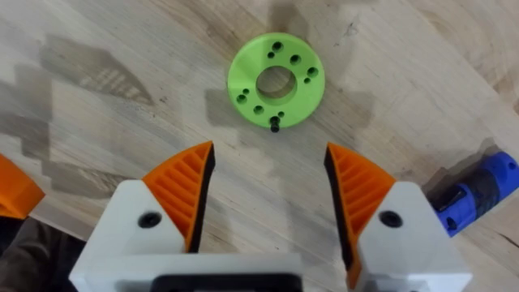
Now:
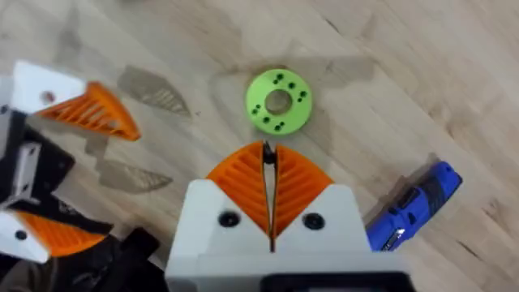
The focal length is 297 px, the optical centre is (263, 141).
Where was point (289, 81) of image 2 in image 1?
[290, 54]
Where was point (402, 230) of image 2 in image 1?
hidden
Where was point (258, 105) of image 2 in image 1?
[246, 90]
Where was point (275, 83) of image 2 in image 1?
[270, 56]
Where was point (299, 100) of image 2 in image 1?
[306, 81]
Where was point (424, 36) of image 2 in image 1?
out of view
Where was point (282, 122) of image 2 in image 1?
[281, 112]
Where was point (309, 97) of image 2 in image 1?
[321, 75]
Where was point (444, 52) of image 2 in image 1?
out of view
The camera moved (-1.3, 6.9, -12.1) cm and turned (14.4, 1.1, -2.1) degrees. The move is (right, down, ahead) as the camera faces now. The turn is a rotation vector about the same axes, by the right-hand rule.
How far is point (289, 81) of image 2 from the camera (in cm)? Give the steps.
In image 1: (290, 54)
Lens distortion: small
With the camera's turn undone = (290, 54) rotated by (-14.4, -1.1, 2.1) degrees = (285, 132)
Disparity in y = 132 - 81 = 51 px
Pixels from centre = 132 - 141 = -9 px
Depth = (focal length · move down - pixels from centre · move ahead) / disparity = (297 · 6.9 - (-9) · (-12.1)) / 51 = (2049.3 - 108.9) / 51 = 1940.4 / 51 = 38.0 cm
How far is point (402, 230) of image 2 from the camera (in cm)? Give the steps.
In image 1: hidden, so can't triangulate
Depth by eye ≈ 41.8 cm
